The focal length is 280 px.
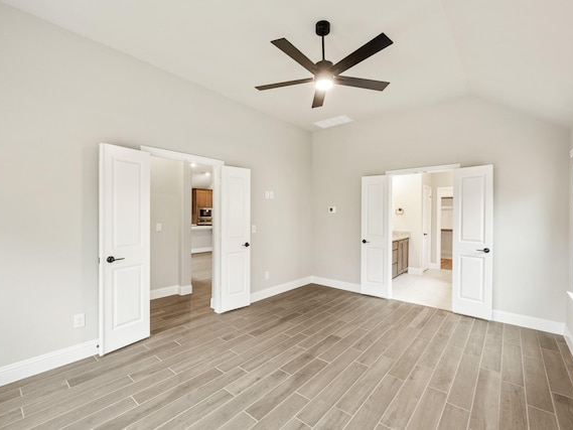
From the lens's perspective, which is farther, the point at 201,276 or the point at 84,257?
the point at 201,276

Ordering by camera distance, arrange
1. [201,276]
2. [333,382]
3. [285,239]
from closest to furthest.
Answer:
[333,382] → [285,239] → [201,276]

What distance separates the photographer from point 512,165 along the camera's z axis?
12.1 feet

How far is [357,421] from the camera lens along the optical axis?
197 centimetres

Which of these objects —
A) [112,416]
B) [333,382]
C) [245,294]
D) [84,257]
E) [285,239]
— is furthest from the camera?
[285,239]

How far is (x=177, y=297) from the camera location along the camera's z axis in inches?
191

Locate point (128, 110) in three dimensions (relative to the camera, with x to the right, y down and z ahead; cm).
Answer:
(-179, -119, 323)

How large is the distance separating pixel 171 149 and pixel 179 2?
5.47ft

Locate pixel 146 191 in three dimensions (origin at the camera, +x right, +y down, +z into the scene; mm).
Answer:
(-1594, -265, 3239)

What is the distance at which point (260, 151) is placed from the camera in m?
4.81

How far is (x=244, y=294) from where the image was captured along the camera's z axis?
4356 mm

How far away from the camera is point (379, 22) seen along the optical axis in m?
2.48

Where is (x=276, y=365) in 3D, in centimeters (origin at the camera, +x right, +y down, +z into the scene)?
(-9, 146, 272)

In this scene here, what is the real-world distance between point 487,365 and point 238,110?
4505 mm

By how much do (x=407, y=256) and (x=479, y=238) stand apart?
2.99m

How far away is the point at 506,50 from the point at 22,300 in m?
4.80

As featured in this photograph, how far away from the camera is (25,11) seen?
2.56 m

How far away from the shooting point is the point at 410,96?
3990 mm

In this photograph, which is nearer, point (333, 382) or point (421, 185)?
point (333, 382)

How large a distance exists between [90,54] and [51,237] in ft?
6.18

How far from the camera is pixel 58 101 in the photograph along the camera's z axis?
2.75 meters

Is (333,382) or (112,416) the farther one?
(333,382)

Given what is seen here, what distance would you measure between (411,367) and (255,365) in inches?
59.5
